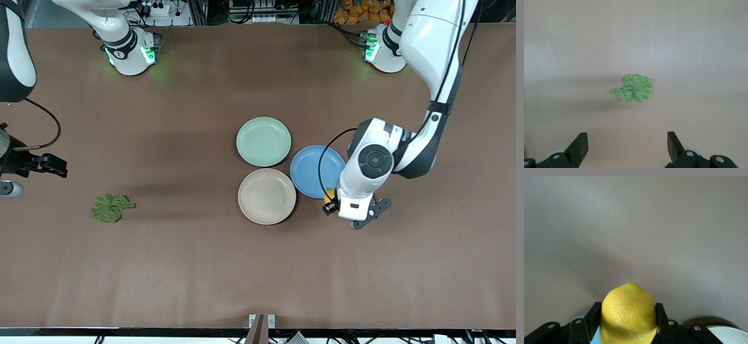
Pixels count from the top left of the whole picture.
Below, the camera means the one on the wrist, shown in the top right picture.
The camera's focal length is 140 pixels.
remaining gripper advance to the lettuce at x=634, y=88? About 32.9 cm.
